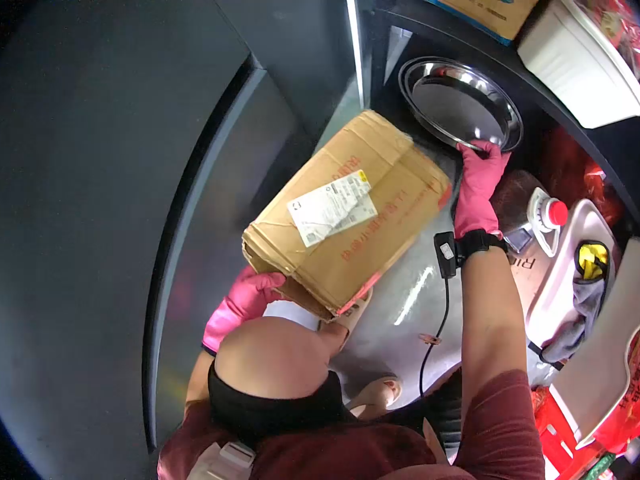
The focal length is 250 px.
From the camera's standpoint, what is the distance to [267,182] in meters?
0.378

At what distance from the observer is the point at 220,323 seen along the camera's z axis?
0.356m

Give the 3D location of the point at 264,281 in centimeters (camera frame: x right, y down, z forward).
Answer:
(-8.7, 6.5, 37.5)

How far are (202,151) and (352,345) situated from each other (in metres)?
0.592

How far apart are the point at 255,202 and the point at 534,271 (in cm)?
52.4

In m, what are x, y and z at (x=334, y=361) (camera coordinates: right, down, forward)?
(0.039, 0.349, 0.642)

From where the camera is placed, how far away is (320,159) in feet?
1.210

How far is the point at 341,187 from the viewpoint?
372mm

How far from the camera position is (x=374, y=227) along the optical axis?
1.254 ft

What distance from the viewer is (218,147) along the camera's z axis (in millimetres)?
243

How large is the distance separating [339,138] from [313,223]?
142 millimetres

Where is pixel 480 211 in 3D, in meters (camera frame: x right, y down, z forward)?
(0.237, -0.041, 0.306)

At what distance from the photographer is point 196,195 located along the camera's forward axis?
250mm

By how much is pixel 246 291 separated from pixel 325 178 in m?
0.211

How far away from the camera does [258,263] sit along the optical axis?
393 mm

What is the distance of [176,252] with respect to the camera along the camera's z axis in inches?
10.19
